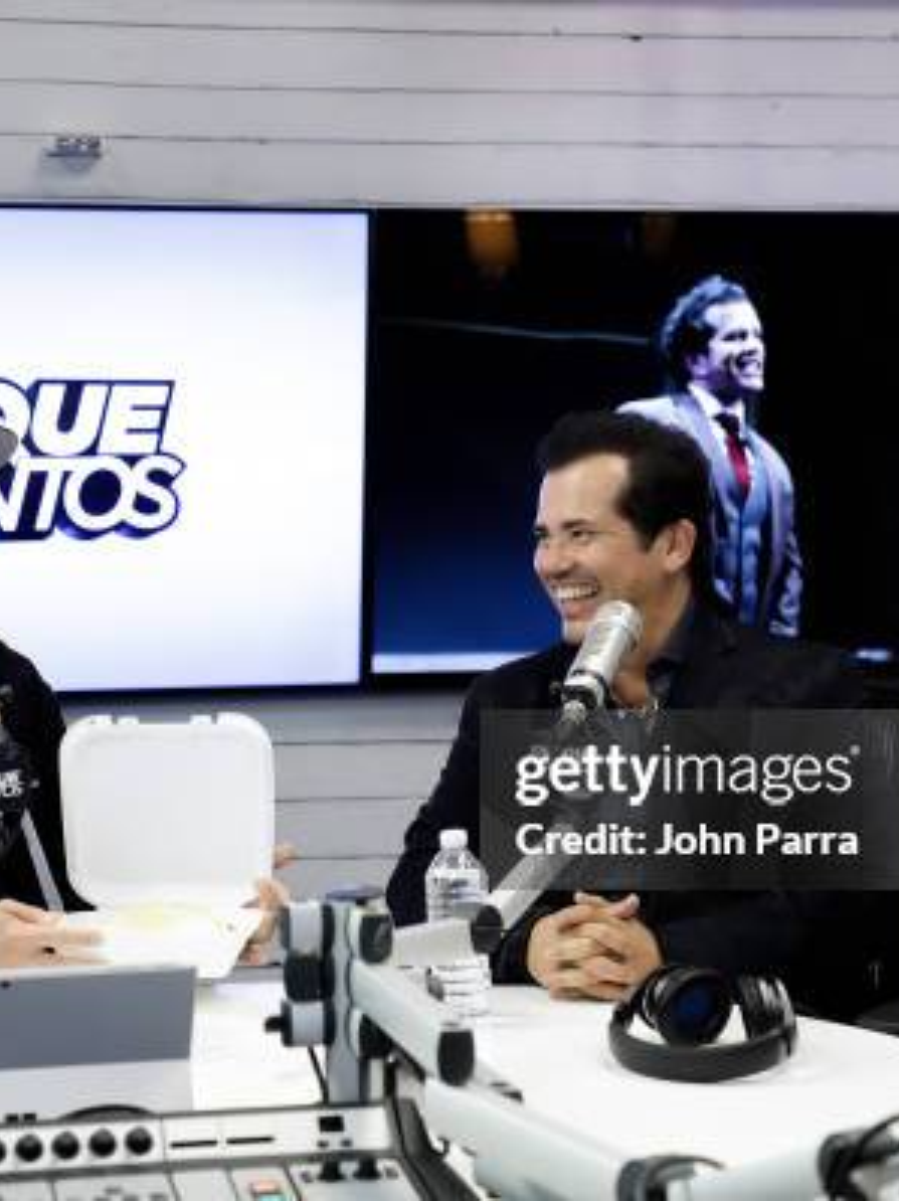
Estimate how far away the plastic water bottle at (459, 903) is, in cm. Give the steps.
Edges: (457, 828), (459, 1010)
Actual size parallel to the image plane ≈ 27.5 cm
Size in pixels = sqrt((459 - 457)^2 + (1010 - 828)^2) = 182 px
Focal length ≈ 1830 px
Depth = focal length * actual size / size in pixels = 1830 * 27.5 / 182 = 276.5 cm
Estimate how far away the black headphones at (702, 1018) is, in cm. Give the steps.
Edges: (607, 1026), (797, 1026)
Actual size parallel to the image plane ≈ 22.4 cm
Size in pixels = 797 - 607 = 190 px
Depth = focal length * actual size / size in pixels = 1830 * 22.4 / 190 = 215.7 cm
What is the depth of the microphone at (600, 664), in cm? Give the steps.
Edges: (626, 602), (566, 729)
Actual size parallel to the image plane ≈ 16.6 cm
Size in pixels = sqrt((626 - 566)^2 + (729 - 602)^2) = 140 px
Depth = focal length * actual size / size in pixels = 1830 * 16.6 / 140 = 217.0 cm
